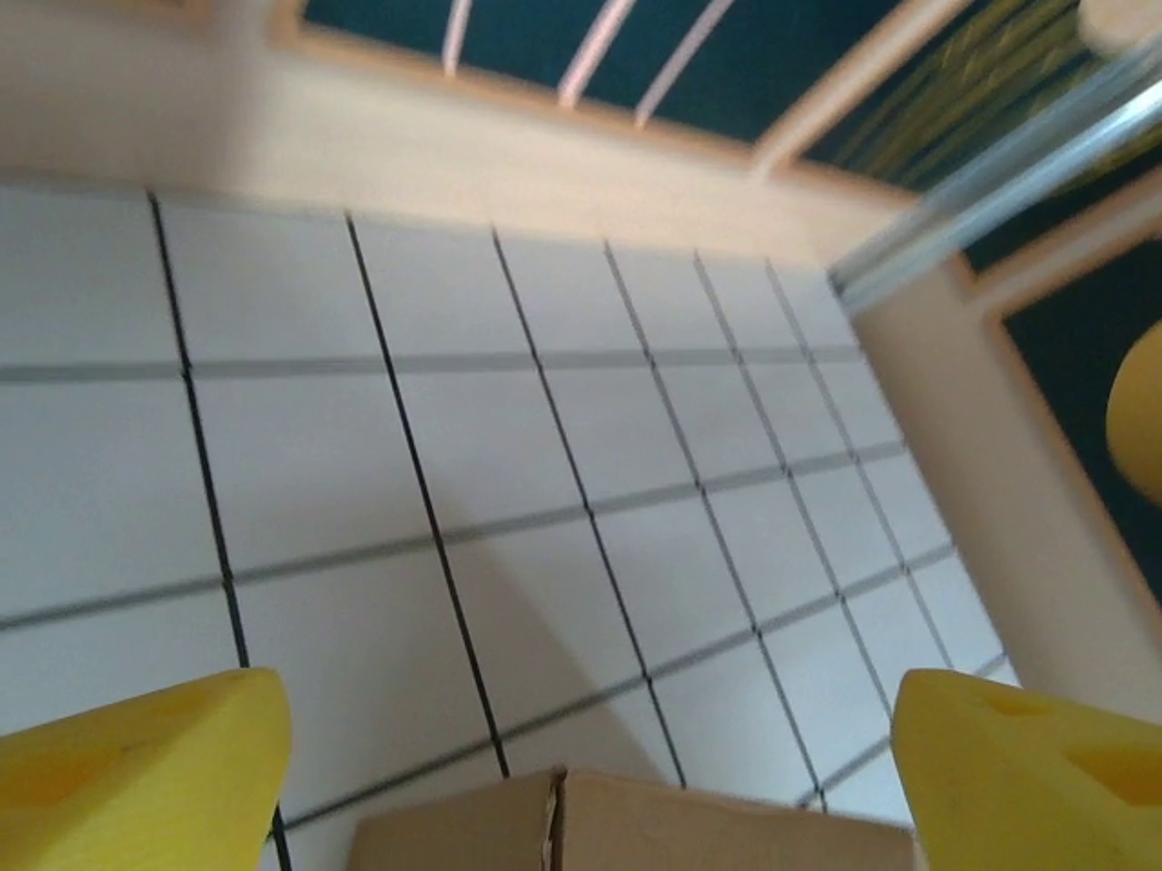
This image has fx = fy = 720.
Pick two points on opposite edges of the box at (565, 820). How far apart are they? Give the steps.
Actual span ≈ 18.8 cm
Edge pixels: (364, 820), (861, 820)
Span in pixels = 861 − 364 = 497 px
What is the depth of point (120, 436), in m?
0.30
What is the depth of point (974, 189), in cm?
62.5
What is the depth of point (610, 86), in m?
0.39
